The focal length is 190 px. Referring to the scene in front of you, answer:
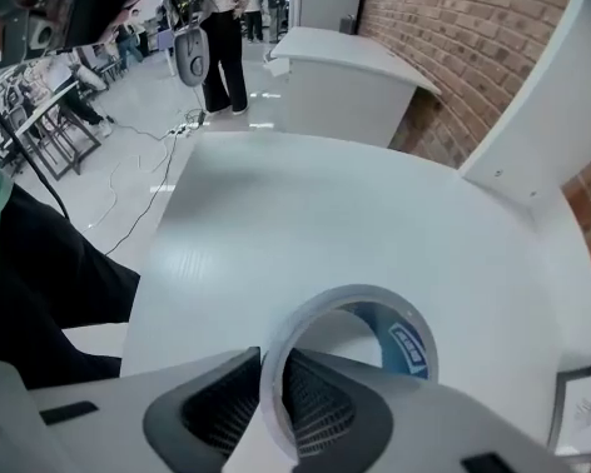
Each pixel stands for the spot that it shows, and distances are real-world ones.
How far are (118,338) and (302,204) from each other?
1.094m

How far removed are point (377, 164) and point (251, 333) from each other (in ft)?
0.738

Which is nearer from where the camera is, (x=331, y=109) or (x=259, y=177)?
(x=259, y=177)

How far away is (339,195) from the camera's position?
0.188 metres

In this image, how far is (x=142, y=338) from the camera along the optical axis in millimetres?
106

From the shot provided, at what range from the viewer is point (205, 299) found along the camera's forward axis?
12.9cm

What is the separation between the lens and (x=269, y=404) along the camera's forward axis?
7.7 centimetres

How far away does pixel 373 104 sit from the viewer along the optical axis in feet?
2.125

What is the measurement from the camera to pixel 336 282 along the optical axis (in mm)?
148

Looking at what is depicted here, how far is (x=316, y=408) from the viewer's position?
67 millimetres

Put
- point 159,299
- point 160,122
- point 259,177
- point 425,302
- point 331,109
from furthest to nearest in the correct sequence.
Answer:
point 160,122 > point 331,109 > point 259,177 > point 425,302 > point 159,299

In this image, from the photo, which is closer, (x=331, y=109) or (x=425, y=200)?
(x=425, y=200)

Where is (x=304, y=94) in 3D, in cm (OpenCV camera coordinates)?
(4.6, -53.3, 63.6)

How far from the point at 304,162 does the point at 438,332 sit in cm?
21.3

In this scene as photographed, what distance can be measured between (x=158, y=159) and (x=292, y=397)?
1.566 m

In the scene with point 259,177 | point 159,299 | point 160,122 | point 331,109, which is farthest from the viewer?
point 160,122

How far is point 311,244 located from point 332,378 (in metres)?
0.107

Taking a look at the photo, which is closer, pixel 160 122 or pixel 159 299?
pixel 159 299

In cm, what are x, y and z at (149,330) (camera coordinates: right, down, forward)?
(-11.3, 7.2, 11.0)

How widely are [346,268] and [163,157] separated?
151.3 cm

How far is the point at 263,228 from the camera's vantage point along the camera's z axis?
6.37 inches

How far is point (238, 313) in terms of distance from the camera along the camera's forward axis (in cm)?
12.7

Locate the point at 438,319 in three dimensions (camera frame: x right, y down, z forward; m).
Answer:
(0.132, 0.071, 0.142)
